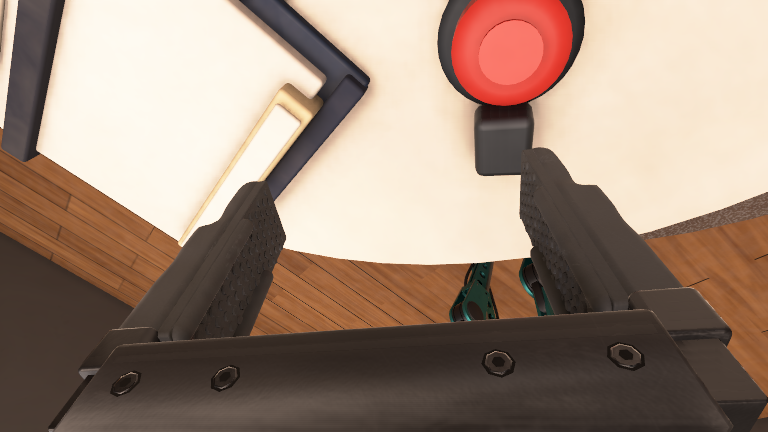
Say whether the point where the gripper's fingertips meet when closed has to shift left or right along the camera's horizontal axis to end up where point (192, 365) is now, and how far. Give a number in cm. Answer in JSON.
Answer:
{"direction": "left", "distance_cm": 3.7}

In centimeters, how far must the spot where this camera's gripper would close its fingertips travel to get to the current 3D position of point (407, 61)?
22.4

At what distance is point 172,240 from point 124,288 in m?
0.59

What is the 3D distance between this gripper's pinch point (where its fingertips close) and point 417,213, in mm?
283

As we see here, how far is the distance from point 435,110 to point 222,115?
0.652 feet

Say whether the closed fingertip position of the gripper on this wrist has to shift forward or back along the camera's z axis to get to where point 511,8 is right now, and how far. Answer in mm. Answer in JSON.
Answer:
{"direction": "forward", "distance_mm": 113}

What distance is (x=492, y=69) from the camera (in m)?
0.29

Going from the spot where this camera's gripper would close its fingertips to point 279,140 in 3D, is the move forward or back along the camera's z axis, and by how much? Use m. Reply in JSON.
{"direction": "forward", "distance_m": 0.193}

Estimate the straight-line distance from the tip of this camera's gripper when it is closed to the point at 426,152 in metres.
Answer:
0.24

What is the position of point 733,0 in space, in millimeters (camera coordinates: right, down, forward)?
(240, -148, 271)

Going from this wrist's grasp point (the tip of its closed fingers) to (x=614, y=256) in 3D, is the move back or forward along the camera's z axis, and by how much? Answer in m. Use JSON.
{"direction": "back", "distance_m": 0.067}

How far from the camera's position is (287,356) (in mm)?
66

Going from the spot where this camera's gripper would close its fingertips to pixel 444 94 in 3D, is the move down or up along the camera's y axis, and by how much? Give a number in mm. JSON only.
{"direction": "up", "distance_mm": 100}

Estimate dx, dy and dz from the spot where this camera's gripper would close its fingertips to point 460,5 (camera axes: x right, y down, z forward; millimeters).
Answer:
(54, -152, 144)

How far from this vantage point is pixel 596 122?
1.109 ft

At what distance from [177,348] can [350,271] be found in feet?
5.17

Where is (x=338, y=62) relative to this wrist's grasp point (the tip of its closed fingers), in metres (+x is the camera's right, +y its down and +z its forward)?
(-0.043, -0.124, 0.184)

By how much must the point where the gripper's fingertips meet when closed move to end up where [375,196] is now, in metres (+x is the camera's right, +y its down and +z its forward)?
(-0.013, -0.014, 0.278)

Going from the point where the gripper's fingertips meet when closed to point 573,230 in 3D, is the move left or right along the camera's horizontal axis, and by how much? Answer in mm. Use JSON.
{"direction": "right", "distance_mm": 43}

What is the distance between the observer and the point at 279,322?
1959mm
